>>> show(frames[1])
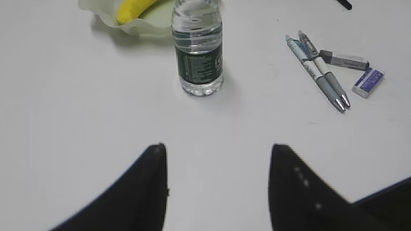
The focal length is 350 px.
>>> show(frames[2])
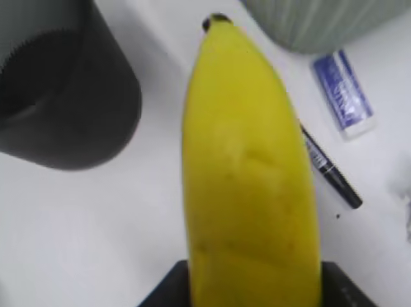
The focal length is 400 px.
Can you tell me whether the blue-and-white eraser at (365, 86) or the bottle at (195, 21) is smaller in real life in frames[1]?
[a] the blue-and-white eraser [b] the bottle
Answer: a
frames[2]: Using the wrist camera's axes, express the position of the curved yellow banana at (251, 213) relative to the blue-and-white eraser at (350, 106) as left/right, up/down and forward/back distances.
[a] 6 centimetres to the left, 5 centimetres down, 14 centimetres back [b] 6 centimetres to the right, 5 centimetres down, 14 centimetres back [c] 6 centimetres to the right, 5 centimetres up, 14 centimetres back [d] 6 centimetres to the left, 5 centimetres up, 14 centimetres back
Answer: a
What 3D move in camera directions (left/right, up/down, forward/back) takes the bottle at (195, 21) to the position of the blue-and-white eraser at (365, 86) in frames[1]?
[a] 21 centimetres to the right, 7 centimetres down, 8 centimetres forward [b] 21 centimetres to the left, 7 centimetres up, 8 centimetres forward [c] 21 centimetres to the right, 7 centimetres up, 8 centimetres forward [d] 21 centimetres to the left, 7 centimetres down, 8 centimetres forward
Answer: a
